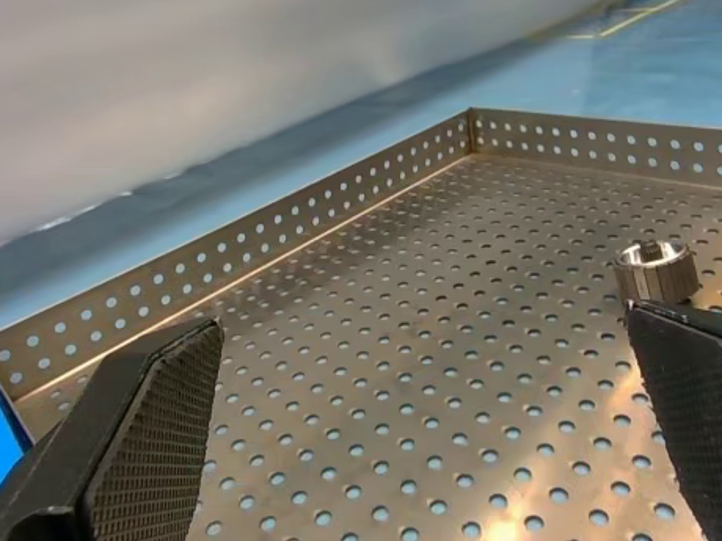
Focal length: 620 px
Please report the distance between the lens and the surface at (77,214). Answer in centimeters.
54.8
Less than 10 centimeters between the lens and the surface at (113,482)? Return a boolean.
true
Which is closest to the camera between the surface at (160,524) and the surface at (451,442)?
surface at (160,524)
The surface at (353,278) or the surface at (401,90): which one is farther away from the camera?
surface at (401,90)
